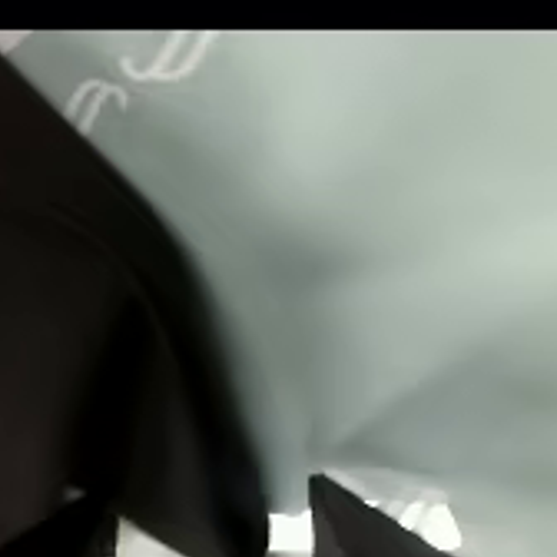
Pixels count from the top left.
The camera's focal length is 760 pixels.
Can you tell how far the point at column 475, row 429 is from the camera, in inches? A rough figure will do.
6 inches
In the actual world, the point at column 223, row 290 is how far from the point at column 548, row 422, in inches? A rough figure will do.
3 inches
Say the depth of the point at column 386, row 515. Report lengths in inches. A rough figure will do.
7 inches
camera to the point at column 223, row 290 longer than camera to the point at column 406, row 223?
Yes
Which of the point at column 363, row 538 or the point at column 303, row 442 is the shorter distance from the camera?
The point at column 363, row 538
